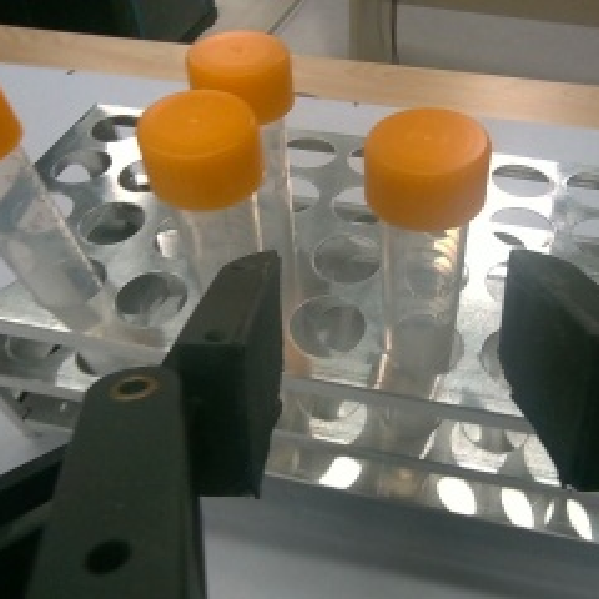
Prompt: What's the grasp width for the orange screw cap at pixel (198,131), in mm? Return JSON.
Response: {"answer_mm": 19}

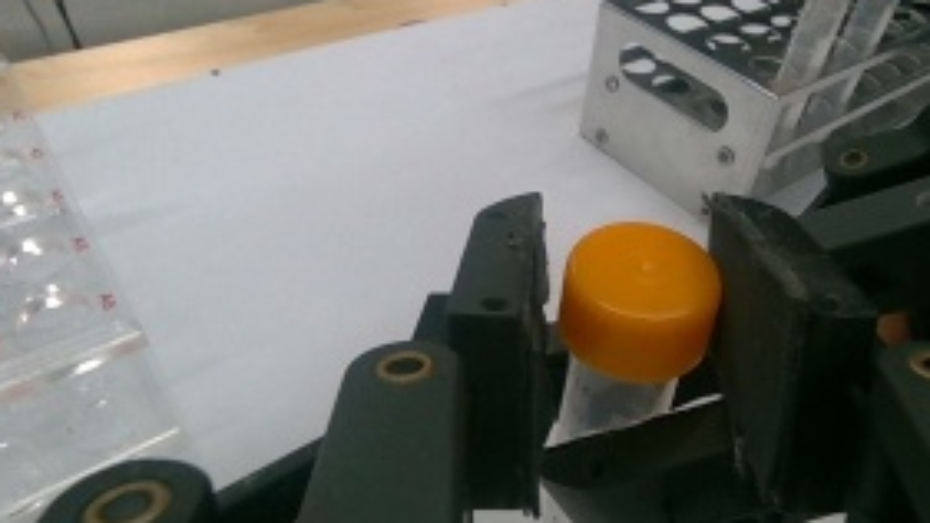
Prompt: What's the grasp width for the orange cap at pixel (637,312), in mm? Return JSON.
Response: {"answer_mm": 19}

